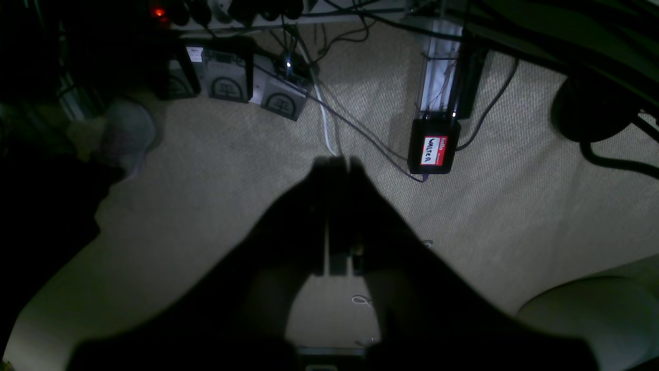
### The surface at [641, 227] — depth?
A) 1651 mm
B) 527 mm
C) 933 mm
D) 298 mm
B) 527 mm

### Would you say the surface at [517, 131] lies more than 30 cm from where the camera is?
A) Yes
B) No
A) Yes

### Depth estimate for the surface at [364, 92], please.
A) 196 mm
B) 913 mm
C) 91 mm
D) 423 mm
D) 423 mm

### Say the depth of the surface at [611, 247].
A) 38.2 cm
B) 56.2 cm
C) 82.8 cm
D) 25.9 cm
B) 56.2 cm

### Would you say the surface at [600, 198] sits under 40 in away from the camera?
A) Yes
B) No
A) Yes

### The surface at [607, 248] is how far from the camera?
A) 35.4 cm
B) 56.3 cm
B) 56.3 cm

